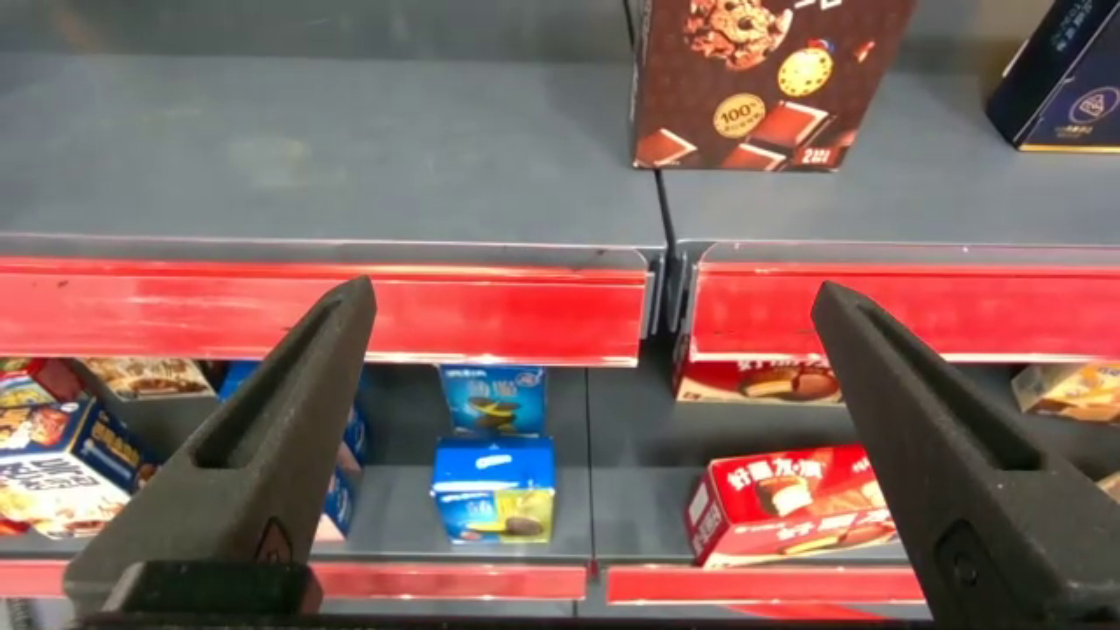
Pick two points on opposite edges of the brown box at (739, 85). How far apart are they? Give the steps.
True span ≈ 9.1 cm
Endpoints: (636, 85), (877, 85)
Span in the image = 877 − 636 = 241 px
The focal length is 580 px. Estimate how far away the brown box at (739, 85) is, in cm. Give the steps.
Depth = focal length × true span ÷ span in the image = 580 × 9.1 ÷ 241 = 21.9 cm
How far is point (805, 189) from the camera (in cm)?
23.9
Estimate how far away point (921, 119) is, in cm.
27.2
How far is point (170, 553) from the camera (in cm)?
6.4
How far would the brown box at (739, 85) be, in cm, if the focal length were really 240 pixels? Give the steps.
Depth = focal length × true span ÷ span in the image = 240 × 9.1 ÷ 241 = 9.1 cm
